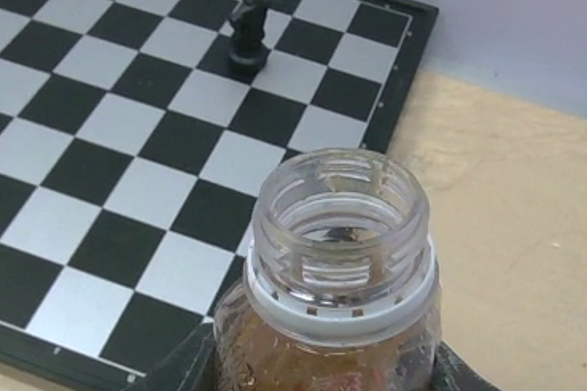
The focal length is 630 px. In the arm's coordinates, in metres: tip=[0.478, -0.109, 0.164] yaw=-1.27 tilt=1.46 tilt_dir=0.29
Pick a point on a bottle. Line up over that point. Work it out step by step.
Bottle: at (328, 326)
Going straight down, the gripper lands at: (318, 340)
Offset right in the picture ~ 0.000 m
Offset up in the picture ~ -0.010 m (measured parallel to the ground, though from here the point appears above the landing spot)
Picture right, in the arm's axes = (cos(yaw), sin(yaw)) = (cos(-1.27), sin(-1.27)) = (0.296, -0.955)
Picture up, in the arm's axes = (-sin(yaw), cos(yaw)) = (0.955, 0.296)
Move = offset right * picture right + offset up * picture up = 0.000 * (0.296, -0.955) + (-0.010) * (0.955, 0.296) = (-0.010, -0.003) m
Goal = tip + move = (0.478, -0.109) + (-0.010, -0.003) = (0.468, -0.112) m
Distance to move = sqrt((-0.010)**2 + (-0.003)**2) = 0.010 m
Already lined up (within 0.02 m)? 0.010 < 0.02, so yes
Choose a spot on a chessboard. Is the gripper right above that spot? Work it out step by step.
Chessboard: at (34, 191)
Going straight down, the gripper lands at: (318, 340)
Offset right in the picture ~ -0.133 m
Offset up in the picture ~ 0.134 m
Picture right, in the arm's axes = (cos(yaw), sin(yaw)) = (cos(-1.27), sin(-1.27)) = (0.296, -0.955)
Picture up, in the arm's axes = (-sin(yaw), cos(yaw)) = (0.955, 0.296)
Move = offset right * picture right + offset up * picture up = -0.133 * (0.296, -0.955) + 0.134 * (0.955, 0.296) = (0.089, 0.167) m
Goal = tip + move = (0.478, -0.109) + (0.089, 0.167) = (0.567, 0.058) m
Distance to move = sqrt(0.089**2 + 0.167**2) = 0.189 m
Lined up (within 0.02 m)? 0.189 >= 0.02, so no
